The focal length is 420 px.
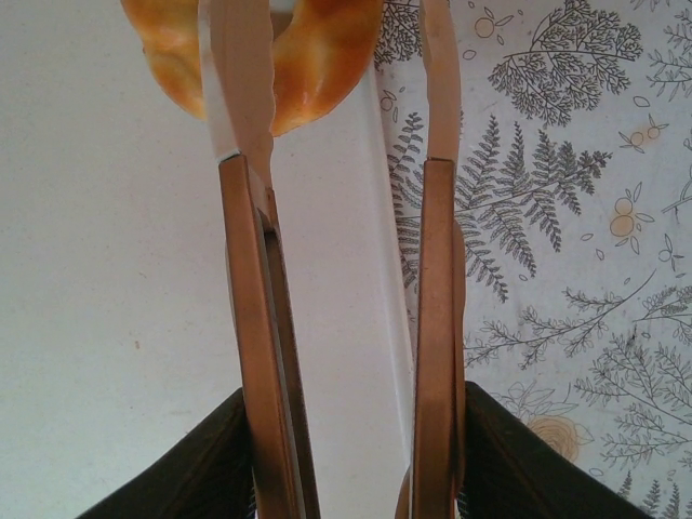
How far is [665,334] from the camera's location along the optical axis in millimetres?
228

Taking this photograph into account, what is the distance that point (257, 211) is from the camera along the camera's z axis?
8.8 centimetres

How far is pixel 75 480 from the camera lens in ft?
0.707

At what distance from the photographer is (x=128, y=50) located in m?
0.183

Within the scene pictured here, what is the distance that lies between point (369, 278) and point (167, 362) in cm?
10.9

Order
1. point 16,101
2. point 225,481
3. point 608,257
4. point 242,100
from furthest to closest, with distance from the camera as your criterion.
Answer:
point 608,257 → point 16,101 → point 242,100 → point 225,481

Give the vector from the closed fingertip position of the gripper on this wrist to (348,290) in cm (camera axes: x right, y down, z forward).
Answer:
(-0.2, -1.9, 11.3)

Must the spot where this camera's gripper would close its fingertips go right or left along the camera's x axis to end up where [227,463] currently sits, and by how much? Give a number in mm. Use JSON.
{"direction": "left", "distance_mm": 22}

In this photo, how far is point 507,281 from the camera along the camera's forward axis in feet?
0.710

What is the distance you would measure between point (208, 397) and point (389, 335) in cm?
9.7

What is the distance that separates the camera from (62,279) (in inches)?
7.79

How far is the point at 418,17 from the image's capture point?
0.190 meters

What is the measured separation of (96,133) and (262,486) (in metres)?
0.179

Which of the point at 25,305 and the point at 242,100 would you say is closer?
the point at 242,100

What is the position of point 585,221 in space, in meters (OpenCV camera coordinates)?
(0.121, -0.022, 0.213)

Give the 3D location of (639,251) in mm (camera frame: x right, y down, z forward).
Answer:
(153, -6, 218)

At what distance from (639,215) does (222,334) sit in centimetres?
22.1

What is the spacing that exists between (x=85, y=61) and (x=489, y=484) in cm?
21.8

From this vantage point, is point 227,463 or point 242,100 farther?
point 242,100

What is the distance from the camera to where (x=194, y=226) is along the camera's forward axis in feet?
0.649

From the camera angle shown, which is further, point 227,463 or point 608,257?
point 608,257

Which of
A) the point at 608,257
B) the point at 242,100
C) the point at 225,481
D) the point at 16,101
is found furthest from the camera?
the point at 608,257

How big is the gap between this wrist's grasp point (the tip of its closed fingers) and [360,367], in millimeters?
122

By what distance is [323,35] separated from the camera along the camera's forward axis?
6.16 inches

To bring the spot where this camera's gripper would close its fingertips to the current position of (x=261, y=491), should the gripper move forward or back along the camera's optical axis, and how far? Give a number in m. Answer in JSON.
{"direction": "back", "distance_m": 0.021}

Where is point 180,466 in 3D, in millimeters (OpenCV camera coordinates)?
(-24, 29, 59)

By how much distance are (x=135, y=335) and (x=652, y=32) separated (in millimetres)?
289
